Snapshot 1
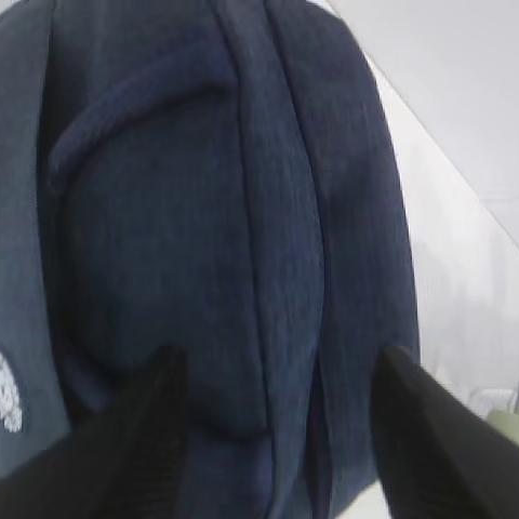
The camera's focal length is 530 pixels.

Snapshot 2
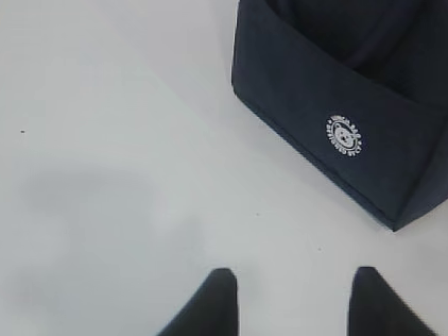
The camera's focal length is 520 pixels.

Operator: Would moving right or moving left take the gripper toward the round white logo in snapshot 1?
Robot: Left.
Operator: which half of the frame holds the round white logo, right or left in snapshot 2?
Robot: Right.
